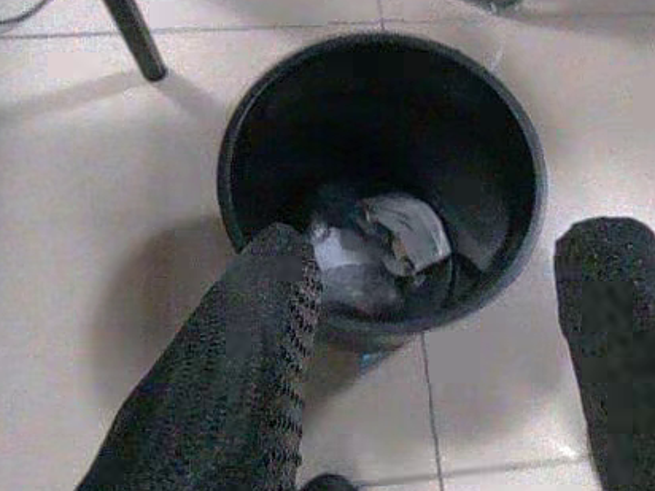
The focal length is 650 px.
**How far back from the lens is the spot at pixel [541, 409]?**
roughly 0.661 m

**How far back from the lens is the spot at pixel [15, 175]?**
roughly 0.739 m

**How far back from the lens is the spot at pixel [574, 456]?**
roughly 0.648 m

**How far back from the lens is the spot at pixel [283, 490]?**
roughly 0.073 m

**How far back from the lens is the spot at pixel [363, 452]?**
roughly 0.655 m

**How far back from the lens is the spot at pixel [299, 18]?**
roughly 0.794 m

**The spot at pixel [361, 278] — depth?**
roughly 0.696 m

